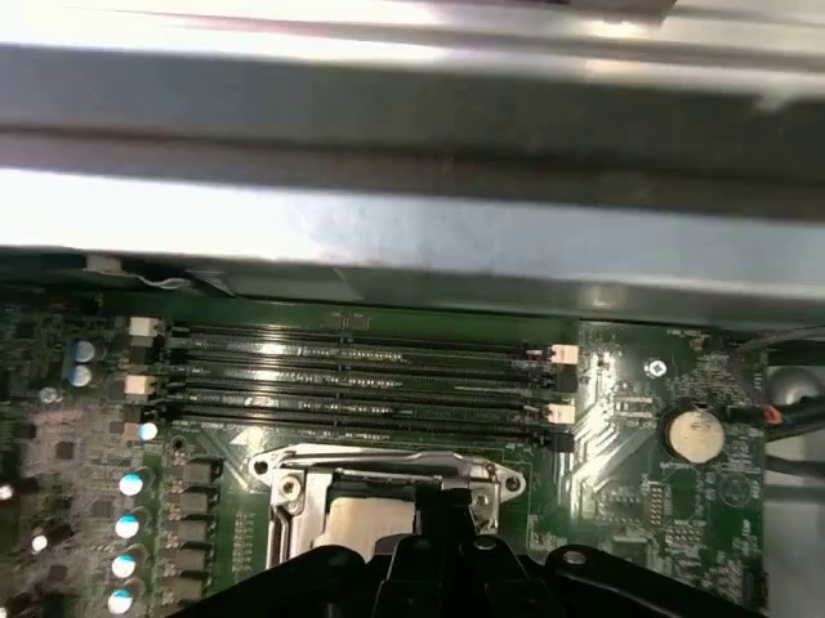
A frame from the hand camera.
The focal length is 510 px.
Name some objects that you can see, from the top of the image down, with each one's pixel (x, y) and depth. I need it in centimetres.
- black cable: [735, 362], 19.3 cm
- black cable: [802, 417], 20.0 cm
- green motherboard: [132, 425], 18.8 cm
- black memory slot: [556, 440], 17.3 cm
- black cable: [799, 468], 20.7 cm

